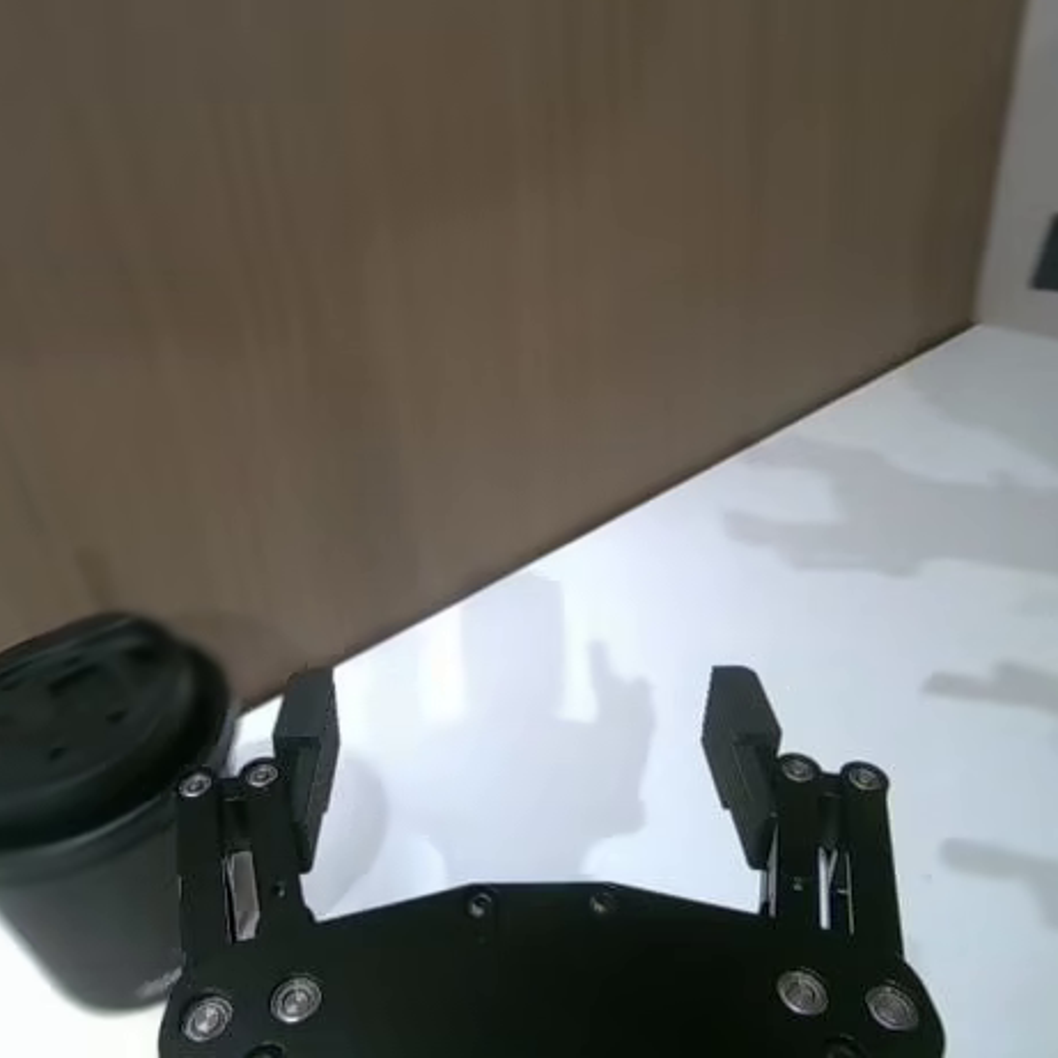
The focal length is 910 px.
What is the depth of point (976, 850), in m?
0.315
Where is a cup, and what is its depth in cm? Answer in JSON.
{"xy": [81, 838], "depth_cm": 22.1}
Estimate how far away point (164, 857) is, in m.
0.239
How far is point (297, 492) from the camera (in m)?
0.381
